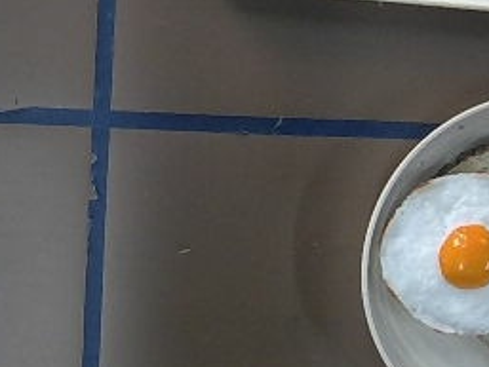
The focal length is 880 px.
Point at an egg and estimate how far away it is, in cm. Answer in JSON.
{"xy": [461, 248], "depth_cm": 48.1}
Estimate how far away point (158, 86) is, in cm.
49.9
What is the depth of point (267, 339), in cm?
51.5
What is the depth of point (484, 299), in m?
0.49
